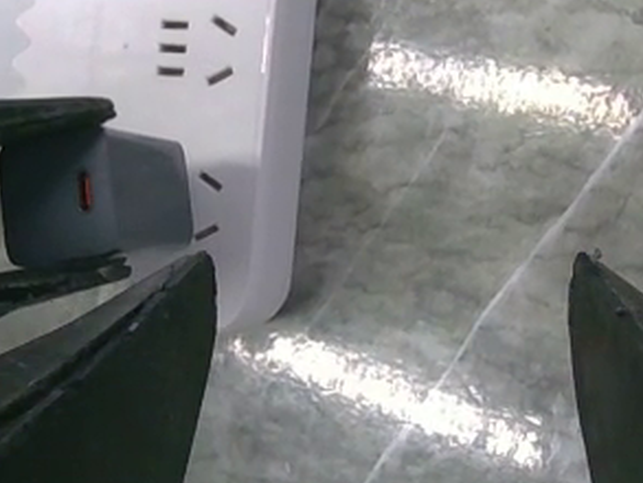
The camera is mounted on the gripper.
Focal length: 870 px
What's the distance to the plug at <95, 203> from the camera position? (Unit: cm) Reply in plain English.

About 18.9 cm from the camera.

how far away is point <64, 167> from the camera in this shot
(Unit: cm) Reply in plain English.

The depth is 19.0 cm.

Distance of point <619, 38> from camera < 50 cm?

Yes.

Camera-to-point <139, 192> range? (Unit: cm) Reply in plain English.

Roughly 19.7 cm.

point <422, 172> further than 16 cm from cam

Yes.

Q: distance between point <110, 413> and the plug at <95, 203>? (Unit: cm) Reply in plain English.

Roughly 8.9 cm.

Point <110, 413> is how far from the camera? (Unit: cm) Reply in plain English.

It's roughly 10.7 cm from the lens.

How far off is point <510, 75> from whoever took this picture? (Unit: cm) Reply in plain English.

Point <510, 75> sits about 22.5 cm away.

